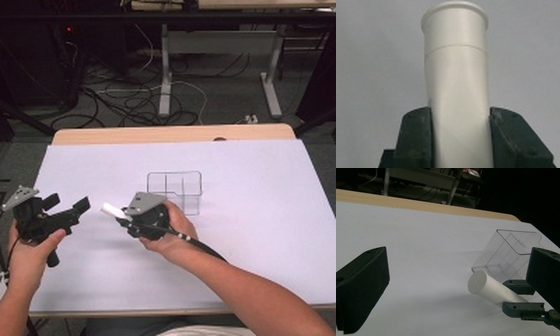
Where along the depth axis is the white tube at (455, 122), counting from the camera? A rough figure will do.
8 cm

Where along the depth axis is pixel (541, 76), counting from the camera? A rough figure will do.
28 cm

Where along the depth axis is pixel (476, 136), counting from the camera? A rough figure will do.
8 cm

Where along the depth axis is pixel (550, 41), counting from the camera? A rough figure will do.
33 cm

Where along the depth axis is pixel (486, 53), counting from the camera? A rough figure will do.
10 cm

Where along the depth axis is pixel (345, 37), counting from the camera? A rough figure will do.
27 cm

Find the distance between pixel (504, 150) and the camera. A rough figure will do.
8 cm

